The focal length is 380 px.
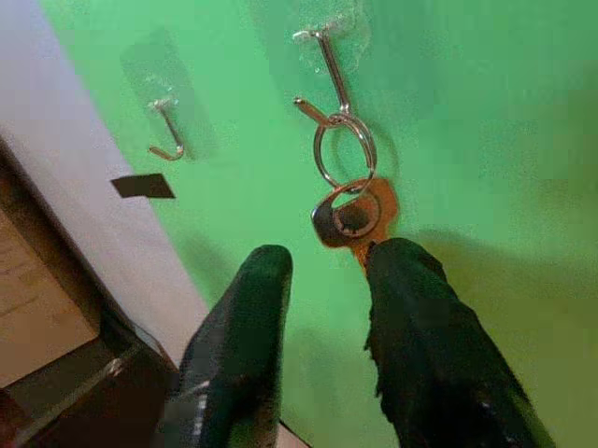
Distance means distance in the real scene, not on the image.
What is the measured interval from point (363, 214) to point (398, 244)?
0.015 metres

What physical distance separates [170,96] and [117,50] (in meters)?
0.039

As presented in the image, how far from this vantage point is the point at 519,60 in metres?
0.072

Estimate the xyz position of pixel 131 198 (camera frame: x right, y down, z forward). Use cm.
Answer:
(-12.7, -1.6, 28.5)

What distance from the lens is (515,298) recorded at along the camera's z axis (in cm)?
10.1

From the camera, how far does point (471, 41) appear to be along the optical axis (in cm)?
7.6

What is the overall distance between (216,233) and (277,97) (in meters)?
0.111

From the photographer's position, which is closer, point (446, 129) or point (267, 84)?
point (446, 129)

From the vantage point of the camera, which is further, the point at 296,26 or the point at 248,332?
the point at 296,26

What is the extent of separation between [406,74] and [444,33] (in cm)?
1.2

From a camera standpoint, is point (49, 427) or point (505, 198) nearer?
point (505, 198)

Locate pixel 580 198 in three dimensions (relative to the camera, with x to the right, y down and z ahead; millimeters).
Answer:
(58, -4, 77)

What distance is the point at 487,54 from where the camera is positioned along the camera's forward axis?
2.96 inches

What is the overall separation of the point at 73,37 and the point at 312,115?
0.170 metres

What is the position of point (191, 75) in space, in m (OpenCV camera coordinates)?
(-0.042, -0.056, 0.145)

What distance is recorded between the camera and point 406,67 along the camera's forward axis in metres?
0.087

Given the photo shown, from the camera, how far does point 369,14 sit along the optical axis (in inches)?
3.43

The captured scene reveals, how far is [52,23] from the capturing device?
21.0 cm

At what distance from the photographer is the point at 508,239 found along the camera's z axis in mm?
93

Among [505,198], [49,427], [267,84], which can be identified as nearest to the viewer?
[505,198]

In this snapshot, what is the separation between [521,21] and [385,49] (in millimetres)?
29

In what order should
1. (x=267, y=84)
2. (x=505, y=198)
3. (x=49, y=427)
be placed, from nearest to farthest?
1. (x=505, y=198)
2. (x=267, y=84)
3. (x=49, y=427)

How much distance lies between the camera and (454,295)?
0.081m
